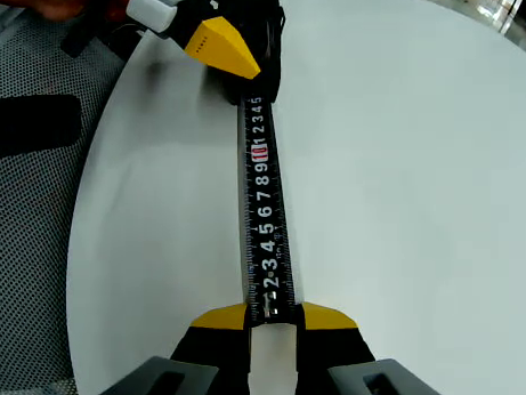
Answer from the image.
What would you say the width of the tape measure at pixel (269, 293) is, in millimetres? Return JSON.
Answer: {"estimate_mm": 21}
